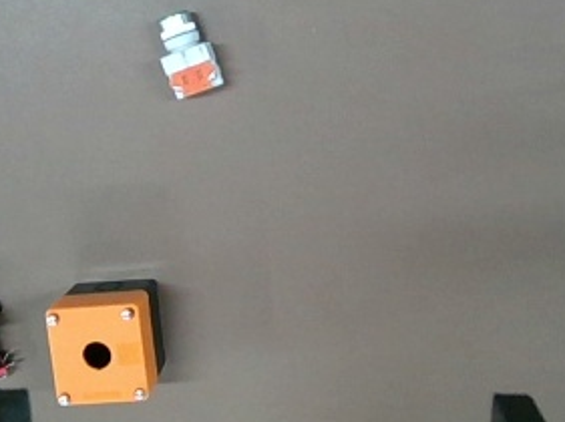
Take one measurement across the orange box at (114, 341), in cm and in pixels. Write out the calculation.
Actual span: about 8.3 cm
Edge pixels: (50, 347), (160, 338)
Apparent span = sqrt((160 - 50)^2 + (347 - 338)^2) = 110 px
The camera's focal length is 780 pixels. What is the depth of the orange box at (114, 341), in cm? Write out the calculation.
Distance from the camera = focal length * actual span / apparent span = 780 * 8.3 / 110 = 58.9 cm
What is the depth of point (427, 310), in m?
0.64
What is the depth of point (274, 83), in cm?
61.7
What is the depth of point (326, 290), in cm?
63.9
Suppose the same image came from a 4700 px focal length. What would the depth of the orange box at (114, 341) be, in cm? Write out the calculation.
Distance from the camera = focal length * actual span / apparent span = 4700 * 8.3 / 110 = 354.6 cm
